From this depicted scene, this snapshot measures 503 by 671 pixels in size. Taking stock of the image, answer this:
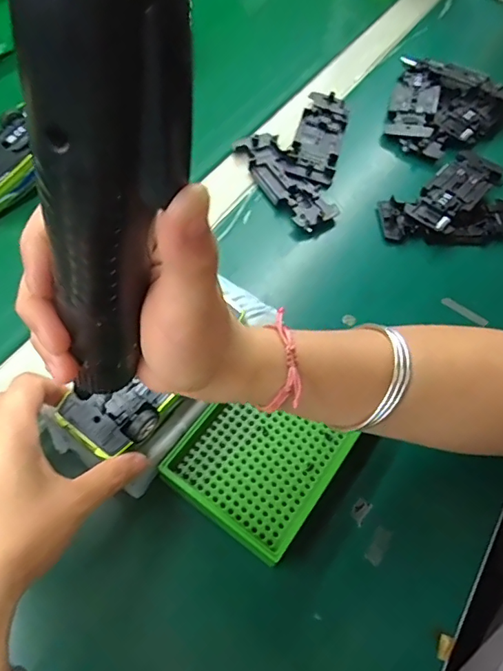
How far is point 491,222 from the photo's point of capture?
459mm

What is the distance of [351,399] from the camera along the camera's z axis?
10.06 inches

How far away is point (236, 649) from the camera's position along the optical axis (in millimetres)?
291

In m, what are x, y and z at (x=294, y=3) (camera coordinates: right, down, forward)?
(0.071, -0.550, 0.840)

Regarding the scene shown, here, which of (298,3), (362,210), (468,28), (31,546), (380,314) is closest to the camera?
(31,546)

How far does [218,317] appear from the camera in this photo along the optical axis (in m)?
0.192

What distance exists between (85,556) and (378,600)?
179 millimetres

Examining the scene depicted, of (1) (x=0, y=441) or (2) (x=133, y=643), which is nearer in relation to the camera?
(1) (x=0, y=441)

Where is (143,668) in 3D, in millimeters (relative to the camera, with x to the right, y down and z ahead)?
(-60, 184, 280)

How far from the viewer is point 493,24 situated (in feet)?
2.327

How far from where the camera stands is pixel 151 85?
0.388ft

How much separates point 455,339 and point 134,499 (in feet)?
0.715

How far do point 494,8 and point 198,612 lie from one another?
2.718ft

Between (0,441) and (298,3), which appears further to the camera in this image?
(298,3)

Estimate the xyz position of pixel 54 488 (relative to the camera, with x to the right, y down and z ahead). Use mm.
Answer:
(-97, 75, 250)

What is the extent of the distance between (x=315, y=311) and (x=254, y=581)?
205 mm

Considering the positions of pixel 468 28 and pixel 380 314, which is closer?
pixel 380 314

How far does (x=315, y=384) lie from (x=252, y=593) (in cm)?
14.7

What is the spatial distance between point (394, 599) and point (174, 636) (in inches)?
5.25

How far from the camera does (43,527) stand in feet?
0.766

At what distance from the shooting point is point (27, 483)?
0.240 metres

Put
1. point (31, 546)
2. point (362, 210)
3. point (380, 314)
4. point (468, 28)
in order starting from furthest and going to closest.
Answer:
point (468, 28) > point (362, 210) > point (380, 314) > point (31, 546)

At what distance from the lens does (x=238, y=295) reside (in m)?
0.373
